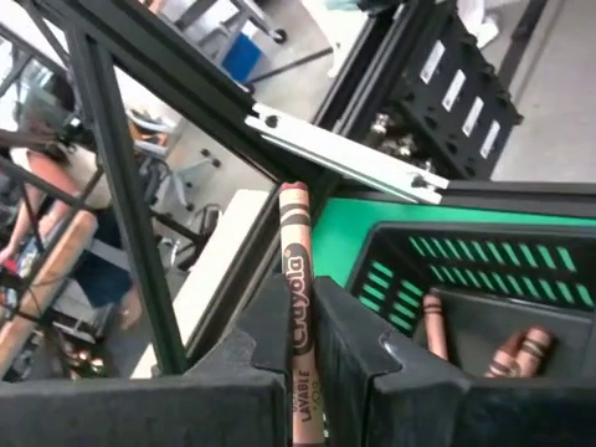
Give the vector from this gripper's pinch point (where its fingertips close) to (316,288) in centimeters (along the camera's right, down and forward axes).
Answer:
(0.3, -0.4, -1.1)

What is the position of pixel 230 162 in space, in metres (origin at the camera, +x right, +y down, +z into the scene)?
(-0.397, -0.355, 2.314)

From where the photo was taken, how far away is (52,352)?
5.322 ft

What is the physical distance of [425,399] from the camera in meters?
0.05

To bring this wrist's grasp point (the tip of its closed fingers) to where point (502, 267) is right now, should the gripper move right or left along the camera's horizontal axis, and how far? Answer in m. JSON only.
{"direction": "right", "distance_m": 0.090}

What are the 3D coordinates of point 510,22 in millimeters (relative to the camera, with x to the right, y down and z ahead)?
(702, -665, 1390)

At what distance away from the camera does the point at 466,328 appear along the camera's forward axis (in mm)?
212

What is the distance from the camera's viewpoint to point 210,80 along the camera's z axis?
28.6 cm

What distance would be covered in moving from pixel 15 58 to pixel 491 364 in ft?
10.95

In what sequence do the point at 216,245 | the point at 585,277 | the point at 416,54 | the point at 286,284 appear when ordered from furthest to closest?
the point at 216,245 > the point at 416,54 > the point at 585,277 > the point at 286,284

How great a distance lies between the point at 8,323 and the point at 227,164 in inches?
55.87

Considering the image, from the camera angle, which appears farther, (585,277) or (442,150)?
(442,150)

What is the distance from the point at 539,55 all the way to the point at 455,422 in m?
1.47

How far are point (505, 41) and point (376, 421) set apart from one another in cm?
157.8

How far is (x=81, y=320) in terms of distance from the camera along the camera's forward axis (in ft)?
6.52

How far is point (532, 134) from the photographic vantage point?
1.11m

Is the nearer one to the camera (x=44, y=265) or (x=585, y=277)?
(x=585, y=277)

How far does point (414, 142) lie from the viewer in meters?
0.41

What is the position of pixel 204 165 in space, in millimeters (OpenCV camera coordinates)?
(-616, -375, 2587)

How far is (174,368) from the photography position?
294 mm

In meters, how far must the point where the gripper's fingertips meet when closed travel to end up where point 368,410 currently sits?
0.04

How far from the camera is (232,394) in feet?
0.11

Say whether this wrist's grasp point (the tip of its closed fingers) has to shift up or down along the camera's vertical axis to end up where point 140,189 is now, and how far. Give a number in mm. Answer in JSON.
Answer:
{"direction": "up", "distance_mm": 44}

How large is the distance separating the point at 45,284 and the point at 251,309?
4.477 ft

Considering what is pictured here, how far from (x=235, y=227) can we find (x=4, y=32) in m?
3.07

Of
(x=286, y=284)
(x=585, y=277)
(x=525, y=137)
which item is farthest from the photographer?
(x=525, y=137)
